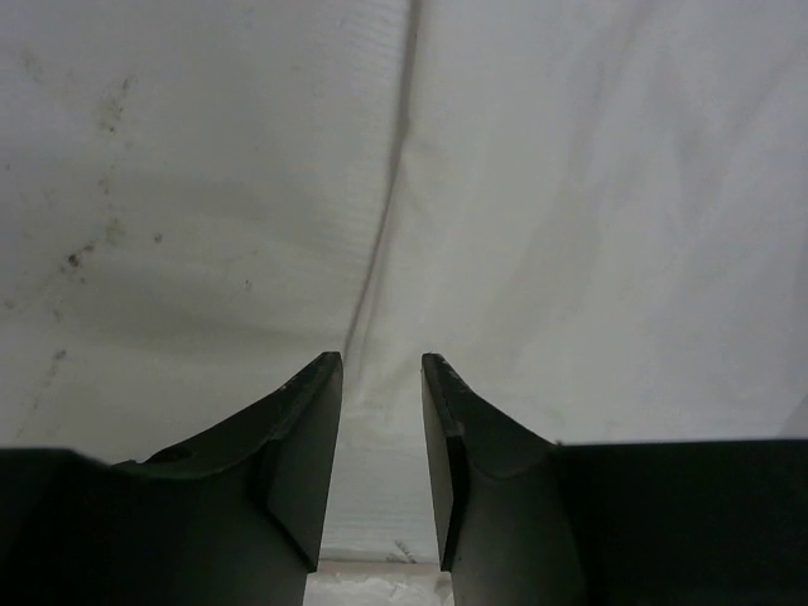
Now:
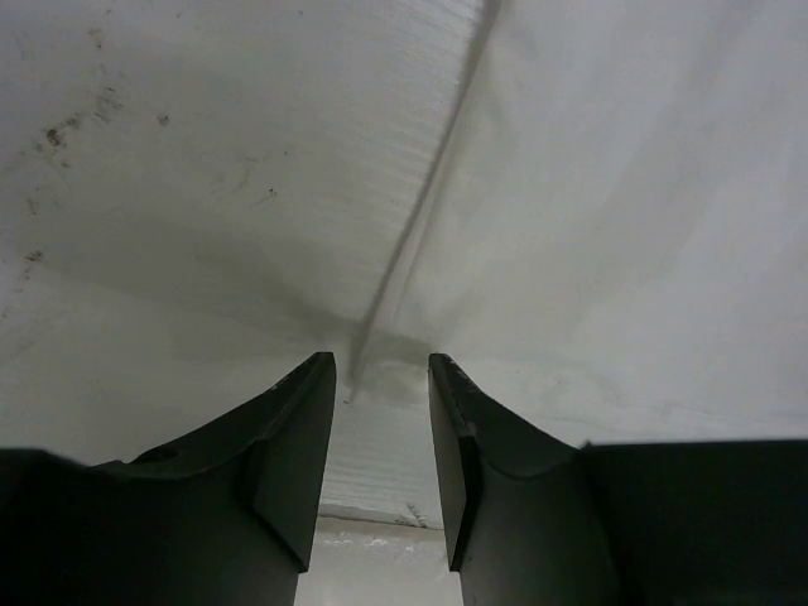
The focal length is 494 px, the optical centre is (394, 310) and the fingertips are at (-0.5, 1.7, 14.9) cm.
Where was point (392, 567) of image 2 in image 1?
[387, 603]
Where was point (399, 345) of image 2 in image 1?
[366, 396]
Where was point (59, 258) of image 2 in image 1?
[80, 354]
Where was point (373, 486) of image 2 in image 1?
[362, 528]
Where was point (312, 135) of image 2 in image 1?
[275, 236]
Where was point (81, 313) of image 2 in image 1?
[99, 398]
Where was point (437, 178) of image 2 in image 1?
[378, 259]
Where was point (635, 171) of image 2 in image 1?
[541, 234]
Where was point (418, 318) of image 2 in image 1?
[379, 371]
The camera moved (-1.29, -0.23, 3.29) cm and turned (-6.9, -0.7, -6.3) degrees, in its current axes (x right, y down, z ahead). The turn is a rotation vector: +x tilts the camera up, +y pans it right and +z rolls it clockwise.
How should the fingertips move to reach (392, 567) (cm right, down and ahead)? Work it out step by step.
Match in image 1: (387, 603)
Lens distortion: small
With the camera's turn undone = (387, 603) rotated by (6.9, 0.7, 6.3) degrees = (366, 526)
Shift in y = 526 - 567 = -41 px
Pixels from centre = 526 - 310 = 216 px
Depth = (focal length × move down - pixels from centre × move ahead) / shift = (494 × (-0.23) - 216 × 3.29) / (-41) = (-113.62 - 710.64) / (-41) = -824.26 / (-41) = 20.1 cm
Right of the camera = (x - centre x) × depth / focal length = (392 - 394) × 20.1 / 494 = -0.1 cm
Down from the camera = (y - centre y) × depth / focal length = (567 - 310) × 20.1 / 494 = 10.5 cm
From the fingertips = (right, down, depth) - fingertips = (-0.1, 10.5, 20.1) - (-0.5, 1.7, 14.9) = (0.4, 8.8, 5.2) cm
If I closed now, would that point be between the fingertips? no
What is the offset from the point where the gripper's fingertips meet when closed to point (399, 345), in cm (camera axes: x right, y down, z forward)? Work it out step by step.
Match in image 1: (366, 396)
Lens distortion: small
With the camera's turn undone = (366, 396) rotated by (6.9, 0.7, 6.3) degrees = (366, 333)
Shift in x = 366 - 399 = -33 px
Pixels from centre = 366 - 394 = -28 px
Depth = (focal length × move right - pixels from centre × move ahead) / shift = (494 × (-1.29) - (-28) × 3.29) / (-33) = (-637.26 - (-92.12)) / (-33) = -545.14 / (-33) = 16.5 cm
Right of the camera = (x - centre x) × depth / focal length = (399 - 394) × 16.5 / 494 = 0.2 cm
Down from the camera = (y - centre y) × depth / focal length = (345 - 310) × 16.5 / 494 = 1.2 cm
From the fingertips = (right, down, depth) - fingertips = (0.2, 1.2, 16.5) - (-0.5, 1.7, 14.9) = (0.7, -0.5, 1.6) cm
If I closed now, would that point be between the fingertips? maybe
